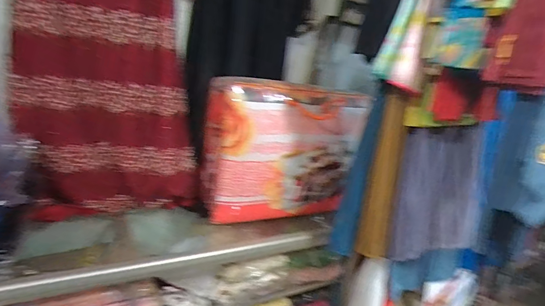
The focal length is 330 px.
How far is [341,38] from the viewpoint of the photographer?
55.27 inches

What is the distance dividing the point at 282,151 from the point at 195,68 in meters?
0.38

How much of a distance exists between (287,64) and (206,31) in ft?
1.19

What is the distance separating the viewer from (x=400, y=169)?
850 millimetres

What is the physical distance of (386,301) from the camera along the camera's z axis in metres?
1.06

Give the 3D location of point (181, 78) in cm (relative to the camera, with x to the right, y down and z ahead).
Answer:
(-30.2, -24.7, 107.7)

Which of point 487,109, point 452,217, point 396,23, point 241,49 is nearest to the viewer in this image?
point 396,23

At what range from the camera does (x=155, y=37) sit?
100.9cm

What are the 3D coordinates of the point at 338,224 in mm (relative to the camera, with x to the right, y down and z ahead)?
(190, 206, 942)

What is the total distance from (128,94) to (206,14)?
1.125 feet

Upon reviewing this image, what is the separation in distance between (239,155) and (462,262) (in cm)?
113.6

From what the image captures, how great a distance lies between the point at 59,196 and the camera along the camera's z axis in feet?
2.56

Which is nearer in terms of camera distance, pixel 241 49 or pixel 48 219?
pixel 48 219

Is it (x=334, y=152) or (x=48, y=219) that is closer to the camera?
(x=48, y=219)

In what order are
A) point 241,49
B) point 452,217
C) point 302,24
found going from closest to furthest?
1. point 452,217
2. point 241,49
3. point 302,24

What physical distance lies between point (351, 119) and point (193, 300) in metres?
0.72

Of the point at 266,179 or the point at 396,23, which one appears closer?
the point at 396,23

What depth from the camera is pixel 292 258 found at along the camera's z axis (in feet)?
3.42

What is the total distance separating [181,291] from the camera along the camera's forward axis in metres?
0.89

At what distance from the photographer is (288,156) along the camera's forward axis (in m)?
1.00

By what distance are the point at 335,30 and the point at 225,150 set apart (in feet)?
2.65

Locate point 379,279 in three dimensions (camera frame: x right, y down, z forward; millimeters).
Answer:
(359, 421, 1089)

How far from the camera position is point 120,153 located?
3.044ft
